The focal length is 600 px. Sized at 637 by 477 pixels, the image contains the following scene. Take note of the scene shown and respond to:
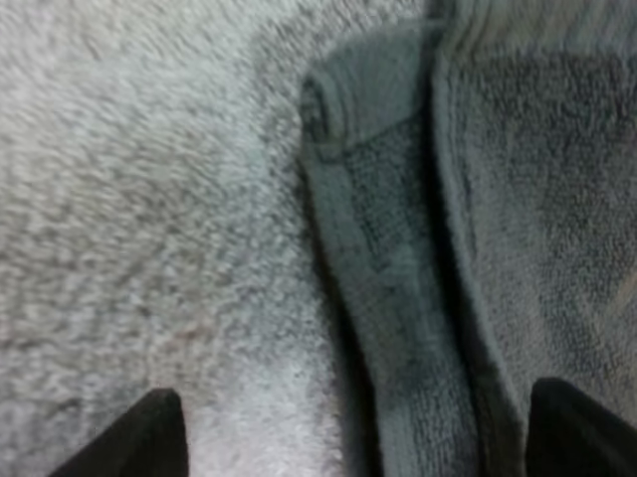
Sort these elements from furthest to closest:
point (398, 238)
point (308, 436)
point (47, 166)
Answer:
point (308, 436) → point (398, 238) → point (47, 166)

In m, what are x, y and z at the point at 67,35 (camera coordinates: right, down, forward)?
(-0.038, -0.031, 0.088)

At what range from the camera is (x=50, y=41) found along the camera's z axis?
3.40 inches

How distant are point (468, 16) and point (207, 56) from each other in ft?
0.163

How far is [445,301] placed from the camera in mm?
118

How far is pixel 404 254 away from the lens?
11.1cm

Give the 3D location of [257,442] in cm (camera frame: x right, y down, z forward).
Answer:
(-1.6, 4.2, 13.2)

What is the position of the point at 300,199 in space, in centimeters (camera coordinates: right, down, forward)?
(-0.6, -1.0, 11.6)

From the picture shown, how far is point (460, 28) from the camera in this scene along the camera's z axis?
114mm

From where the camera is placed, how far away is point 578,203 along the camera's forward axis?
0.145m

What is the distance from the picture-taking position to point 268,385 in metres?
0.130

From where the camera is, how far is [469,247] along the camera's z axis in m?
0.119

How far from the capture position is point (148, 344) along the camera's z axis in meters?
0.108

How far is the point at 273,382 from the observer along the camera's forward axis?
0.430 ft

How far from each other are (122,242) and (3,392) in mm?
29

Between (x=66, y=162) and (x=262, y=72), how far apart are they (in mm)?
39

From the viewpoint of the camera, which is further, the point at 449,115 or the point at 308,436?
the point at 308,436

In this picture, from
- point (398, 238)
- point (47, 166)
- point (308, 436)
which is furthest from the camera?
point (308, 436)

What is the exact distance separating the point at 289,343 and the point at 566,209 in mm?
72

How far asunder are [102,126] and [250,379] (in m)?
0.059

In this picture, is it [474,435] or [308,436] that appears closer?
[474,435]

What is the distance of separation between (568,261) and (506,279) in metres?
0.024

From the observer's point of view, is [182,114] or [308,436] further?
[308,436]
